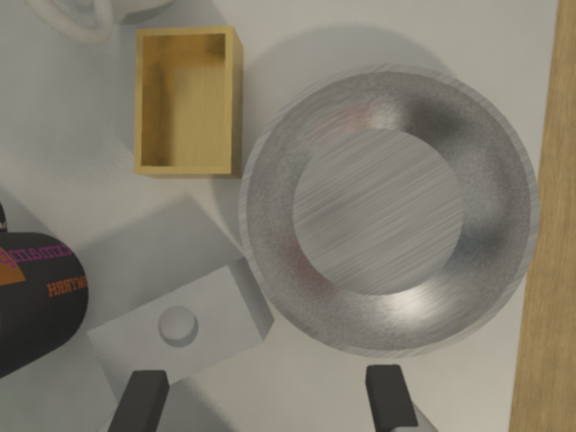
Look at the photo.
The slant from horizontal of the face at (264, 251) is 58°.
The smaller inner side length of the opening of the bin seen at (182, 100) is 47 millimetres.
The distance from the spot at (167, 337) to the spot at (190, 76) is 151 millimetres.
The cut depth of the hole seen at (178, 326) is 4 millimetres.
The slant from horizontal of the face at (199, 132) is 0°.
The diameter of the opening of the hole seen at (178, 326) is 21 millimetres.
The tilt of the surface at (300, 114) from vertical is 29°.
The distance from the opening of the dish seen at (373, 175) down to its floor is 28 millimetres.
